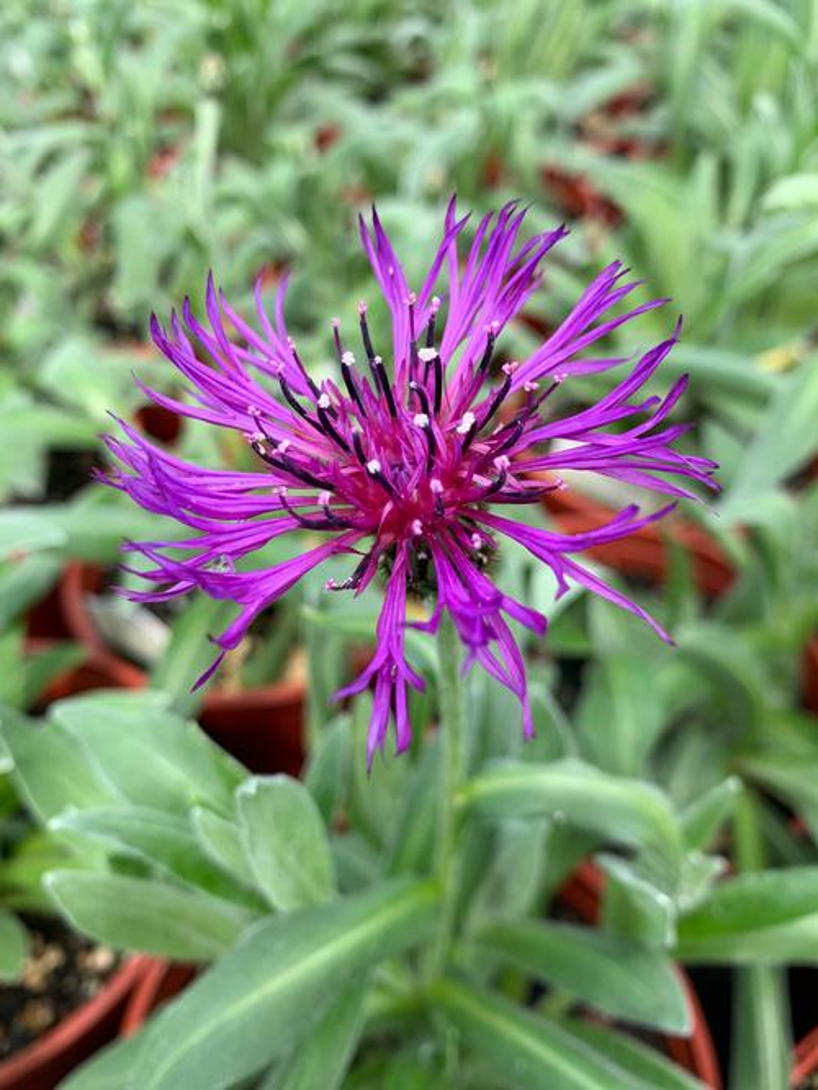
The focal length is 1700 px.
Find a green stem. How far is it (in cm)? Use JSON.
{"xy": [449, 781], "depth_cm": 20.4}
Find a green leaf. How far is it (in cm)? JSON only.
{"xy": [584, 806], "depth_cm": 21.2}
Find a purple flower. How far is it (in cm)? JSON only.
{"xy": [408, 452], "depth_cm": 17.7}
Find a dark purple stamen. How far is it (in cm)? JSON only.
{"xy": [288, 467], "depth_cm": 17.3}
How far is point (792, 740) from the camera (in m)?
0.303
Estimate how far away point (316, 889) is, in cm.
21.5
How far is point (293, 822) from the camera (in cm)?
20.7
